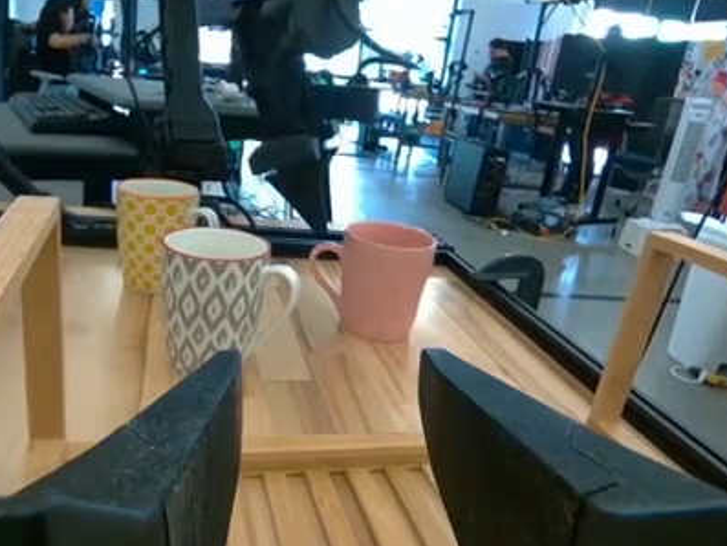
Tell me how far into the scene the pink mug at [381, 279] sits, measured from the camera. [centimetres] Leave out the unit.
56.5
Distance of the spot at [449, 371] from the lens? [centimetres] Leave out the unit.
9.7
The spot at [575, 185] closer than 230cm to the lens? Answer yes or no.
no
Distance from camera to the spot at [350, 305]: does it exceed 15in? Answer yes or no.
yes
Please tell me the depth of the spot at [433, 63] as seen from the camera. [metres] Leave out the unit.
5.167
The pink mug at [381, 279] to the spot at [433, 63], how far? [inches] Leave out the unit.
195.6
